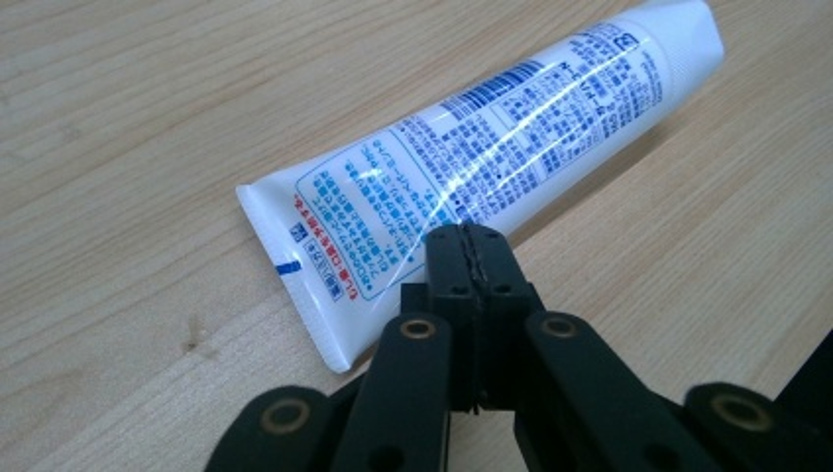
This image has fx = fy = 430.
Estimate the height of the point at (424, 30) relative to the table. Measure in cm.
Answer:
0.0
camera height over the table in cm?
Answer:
12.7
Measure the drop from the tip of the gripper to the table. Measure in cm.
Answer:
2.0
